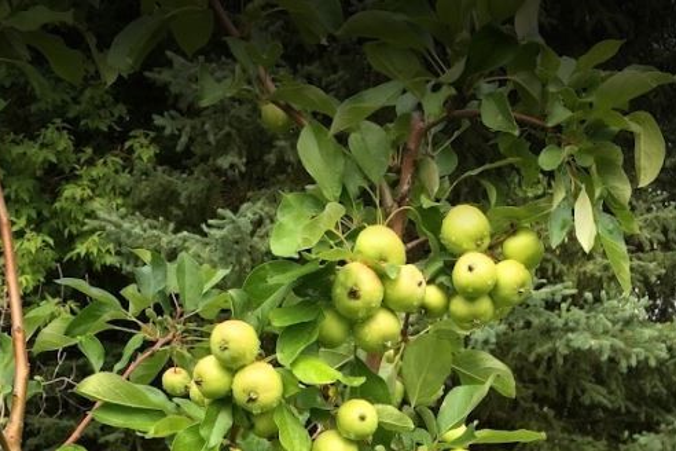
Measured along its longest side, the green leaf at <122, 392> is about 2.8 inches.
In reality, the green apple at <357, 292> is 1.6 inches wide.
